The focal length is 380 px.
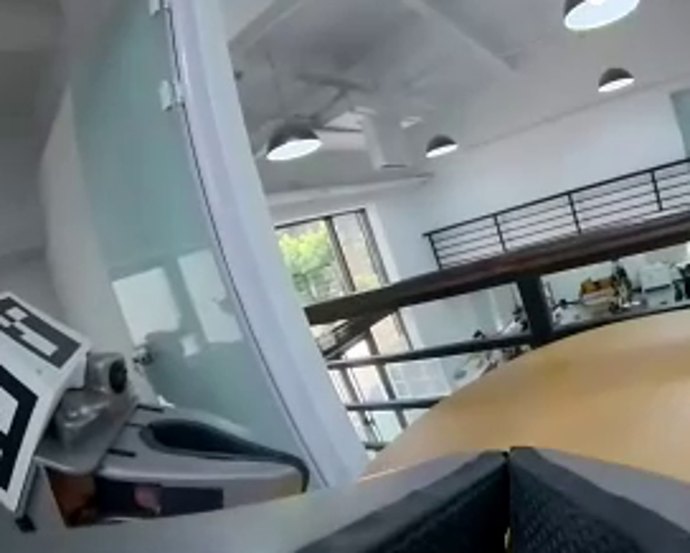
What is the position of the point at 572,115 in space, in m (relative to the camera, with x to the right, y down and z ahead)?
(3.276, -2.535, 4.810)

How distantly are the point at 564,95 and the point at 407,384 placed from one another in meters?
5.071

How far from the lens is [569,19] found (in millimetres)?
1784

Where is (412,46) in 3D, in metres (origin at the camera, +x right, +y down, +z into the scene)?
(0.654, -2.894, 4.418)

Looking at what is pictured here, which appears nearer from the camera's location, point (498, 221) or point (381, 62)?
point (381, 62)

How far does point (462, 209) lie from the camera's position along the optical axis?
6274 millimetres

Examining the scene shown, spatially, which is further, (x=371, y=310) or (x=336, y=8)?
(x=336, y=8)

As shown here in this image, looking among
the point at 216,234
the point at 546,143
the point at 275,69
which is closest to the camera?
the point at 216,234

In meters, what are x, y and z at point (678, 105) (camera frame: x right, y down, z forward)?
(4.710, -2.666, 3.852)

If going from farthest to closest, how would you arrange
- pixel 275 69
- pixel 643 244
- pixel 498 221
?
1. pixel 498 221
2. pixel 275 69
3. pixel 643 244

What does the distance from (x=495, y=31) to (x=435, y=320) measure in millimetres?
4536

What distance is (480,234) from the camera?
19.836ft

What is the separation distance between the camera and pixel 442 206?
6501mm

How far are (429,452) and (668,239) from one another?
2.240 ft

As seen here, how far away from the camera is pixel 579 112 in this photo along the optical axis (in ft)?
15.510

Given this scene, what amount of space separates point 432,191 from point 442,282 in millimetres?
5837

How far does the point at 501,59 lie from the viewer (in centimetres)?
468.3

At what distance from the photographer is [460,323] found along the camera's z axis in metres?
6.196

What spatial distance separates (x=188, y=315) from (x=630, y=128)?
19.487 feet

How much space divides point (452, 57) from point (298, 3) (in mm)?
2545

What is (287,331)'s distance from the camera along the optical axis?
123.0 cm

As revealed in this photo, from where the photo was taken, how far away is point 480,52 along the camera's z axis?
4423mm

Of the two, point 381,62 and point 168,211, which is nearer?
point 168,211
